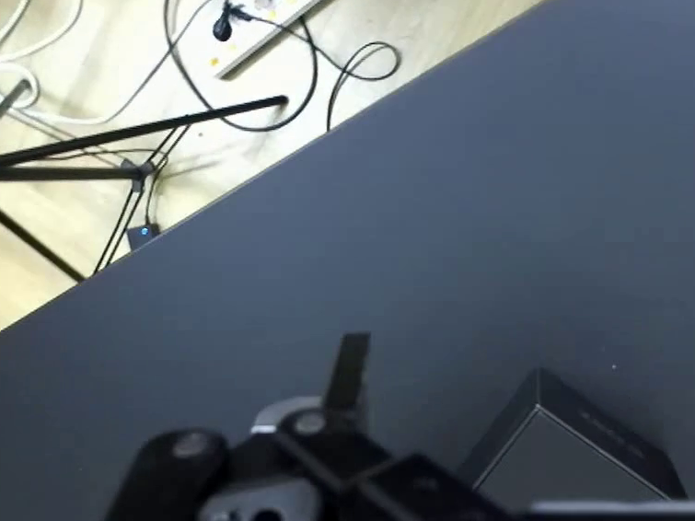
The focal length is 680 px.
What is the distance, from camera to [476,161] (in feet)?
1.33

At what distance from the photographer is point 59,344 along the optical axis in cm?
50.2

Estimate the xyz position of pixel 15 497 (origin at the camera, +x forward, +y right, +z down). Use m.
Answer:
(0.532, -0.245, 0.177)

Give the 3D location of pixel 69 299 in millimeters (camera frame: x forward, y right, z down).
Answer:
(494, -190, 28)

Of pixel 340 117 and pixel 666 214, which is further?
pixel 340 117

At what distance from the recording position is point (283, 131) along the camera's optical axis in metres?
1.23

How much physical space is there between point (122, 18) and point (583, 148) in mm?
1121

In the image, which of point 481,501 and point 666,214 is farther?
point 666,214

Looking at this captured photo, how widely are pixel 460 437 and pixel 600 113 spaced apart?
22.1cm

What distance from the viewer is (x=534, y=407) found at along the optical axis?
1.125ft

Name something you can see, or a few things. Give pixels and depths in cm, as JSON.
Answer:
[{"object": "power strip", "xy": [281, 12], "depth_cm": 116.0}, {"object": "box", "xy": [557, 463], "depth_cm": 34.0}]

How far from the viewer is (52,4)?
4.393 ft

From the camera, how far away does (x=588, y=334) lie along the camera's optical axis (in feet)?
1.32

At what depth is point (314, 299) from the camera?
44.7cm

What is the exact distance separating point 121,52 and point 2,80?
257 mm

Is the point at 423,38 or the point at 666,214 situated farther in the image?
the point at 423,38

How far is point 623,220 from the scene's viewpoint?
1.267 feet

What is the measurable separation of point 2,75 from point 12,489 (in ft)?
3.54
